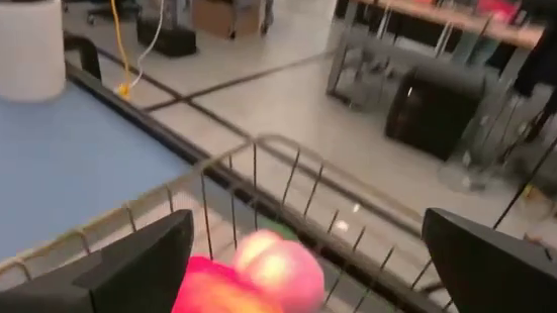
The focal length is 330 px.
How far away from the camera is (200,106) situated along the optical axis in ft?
7.41

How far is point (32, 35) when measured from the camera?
0.42 metres

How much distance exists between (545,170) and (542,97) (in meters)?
0.59

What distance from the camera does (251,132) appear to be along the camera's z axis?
212.0cm

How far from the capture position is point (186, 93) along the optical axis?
235.1 centimetres

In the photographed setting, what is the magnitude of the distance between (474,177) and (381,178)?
2.372ft

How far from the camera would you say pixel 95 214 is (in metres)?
0.34

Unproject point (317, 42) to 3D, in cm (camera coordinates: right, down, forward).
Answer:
(46.9, -135.8, 393.1)

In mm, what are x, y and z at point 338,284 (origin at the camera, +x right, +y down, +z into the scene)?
(59, 126, 318)

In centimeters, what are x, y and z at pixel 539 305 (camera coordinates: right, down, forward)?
(5.2, 3.0, 6.4)

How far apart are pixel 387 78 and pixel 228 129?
1.77m

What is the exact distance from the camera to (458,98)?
2088 millimetres

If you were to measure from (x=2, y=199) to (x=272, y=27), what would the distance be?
4.08 meters

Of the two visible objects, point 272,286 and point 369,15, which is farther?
point 369,15

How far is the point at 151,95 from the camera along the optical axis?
225.4cm

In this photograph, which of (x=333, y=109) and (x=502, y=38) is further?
(x=333, y=109)

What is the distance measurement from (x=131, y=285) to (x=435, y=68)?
2.42 metres

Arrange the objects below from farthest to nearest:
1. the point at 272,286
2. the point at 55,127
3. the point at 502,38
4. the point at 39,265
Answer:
the point at 502,38 → the point at 55,127 → the point at 39,265 → the point at 272,286

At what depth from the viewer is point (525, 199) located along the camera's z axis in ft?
6.93

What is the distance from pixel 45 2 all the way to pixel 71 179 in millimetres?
244

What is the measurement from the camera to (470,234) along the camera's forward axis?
0.275 ft

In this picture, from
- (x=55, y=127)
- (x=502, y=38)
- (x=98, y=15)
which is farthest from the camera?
(x=98, y=15)

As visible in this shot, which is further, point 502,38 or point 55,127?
point 502,38
